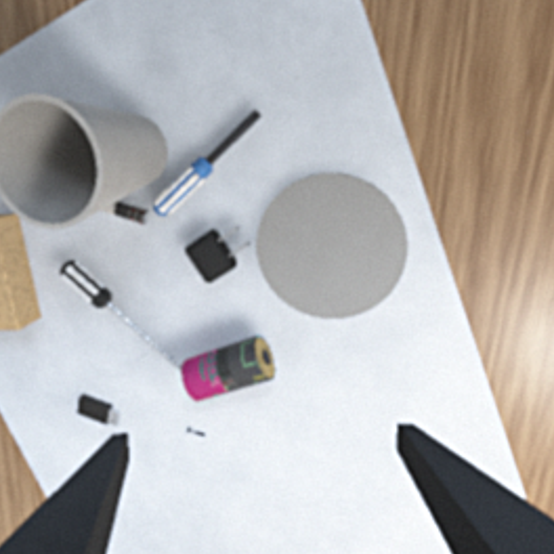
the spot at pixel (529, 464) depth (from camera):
35.8cm
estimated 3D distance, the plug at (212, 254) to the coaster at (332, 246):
8.0cm
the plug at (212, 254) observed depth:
33.8cm
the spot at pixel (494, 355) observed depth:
34.0cm
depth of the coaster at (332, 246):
33.3cm
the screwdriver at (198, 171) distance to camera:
32.5cm
